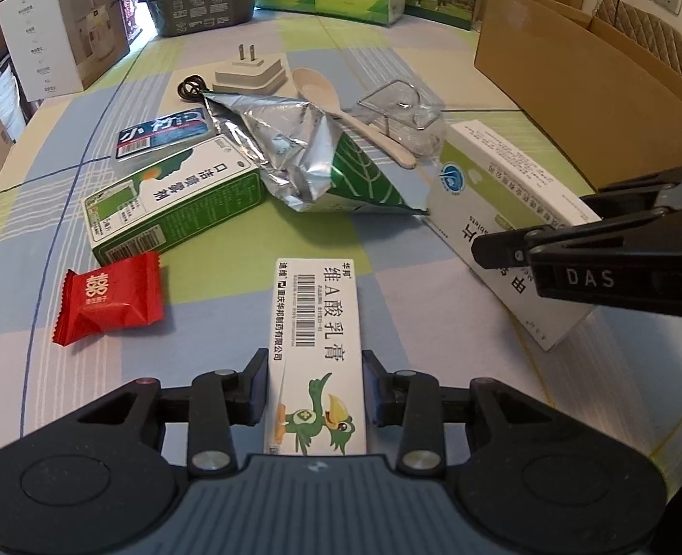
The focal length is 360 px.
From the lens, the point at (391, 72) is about 37 centimeters away.
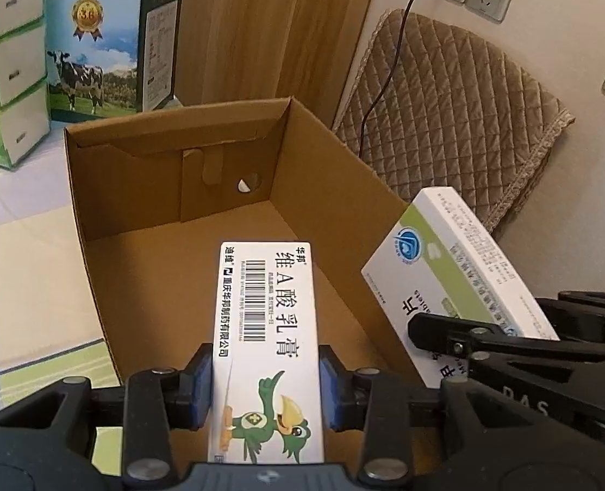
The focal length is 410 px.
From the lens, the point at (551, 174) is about 61 centimeters away.
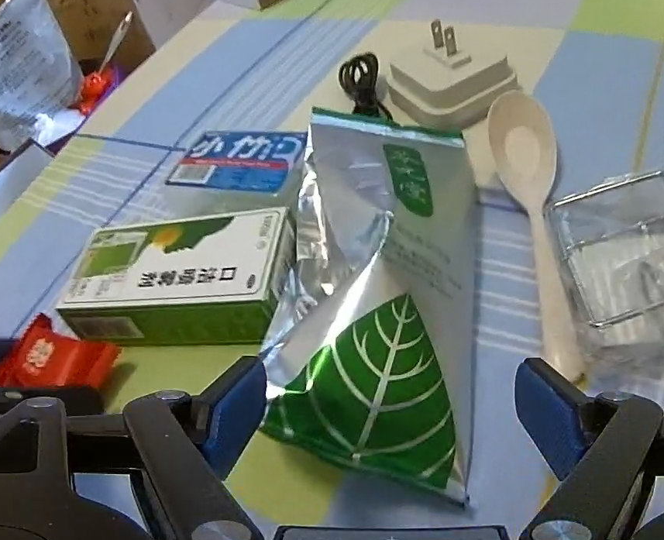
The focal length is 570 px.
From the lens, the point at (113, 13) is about 106 centimeters away.
